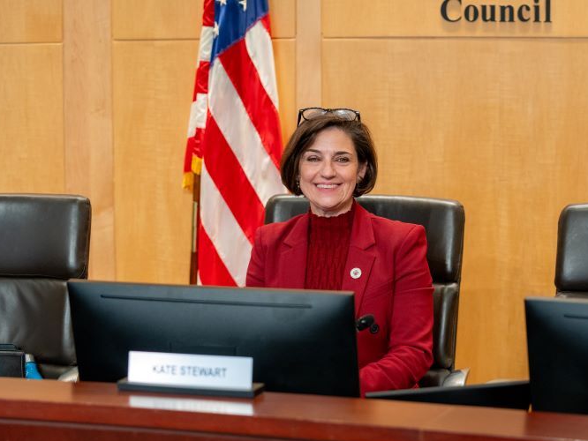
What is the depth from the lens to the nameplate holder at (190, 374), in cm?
343.6
